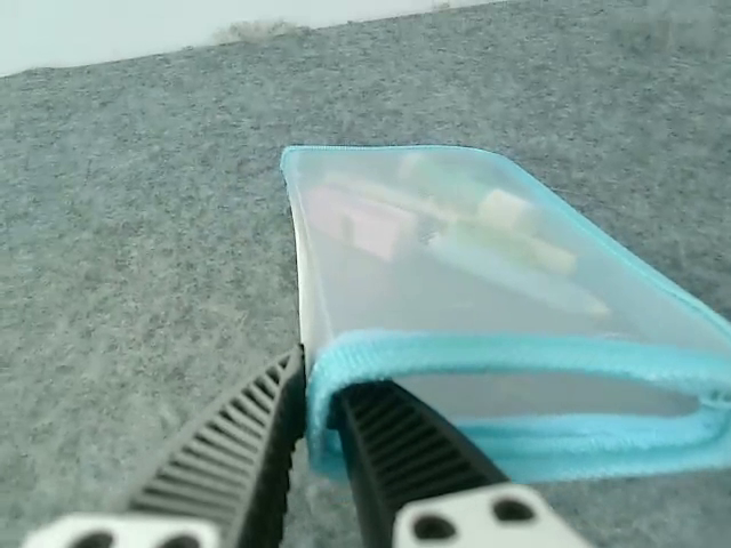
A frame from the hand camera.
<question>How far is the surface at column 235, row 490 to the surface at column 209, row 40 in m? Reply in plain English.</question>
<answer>distance from the surface at column 235, row 490 to the surface at column 209, row 40 is roughly 0.360 m</answer>
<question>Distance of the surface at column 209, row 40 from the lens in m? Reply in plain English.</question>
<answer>Relative to the camera, the surface at column 209, row 40 sits at a depth of 0.368 m.</answer>
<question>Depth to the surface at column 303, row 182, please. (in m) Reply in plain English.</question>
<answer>From where the picture was taken, the surface at column 303, row 182 is about 0.264 m away.</answer>
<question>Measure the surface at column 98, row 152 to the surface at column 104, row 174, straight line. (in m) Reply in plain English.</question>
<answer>Measured in 3D, the distance from the surface at column 98, row 152 to the surface at column 104, row 174 is 0.021 m.</answer>
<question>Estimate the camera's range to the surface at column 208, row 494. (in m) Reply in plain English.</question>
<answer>The surface at column 208, row 494 appears at a camera distance of 0.082 m.</answer>
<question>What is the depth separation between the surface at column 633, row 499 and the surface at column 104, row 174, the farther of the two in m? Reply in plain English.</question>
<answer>The distance from the camera to the surface at column 104, row 174 exceeds that to the surface at column 633, row 499 by 0.107 m.</answer>
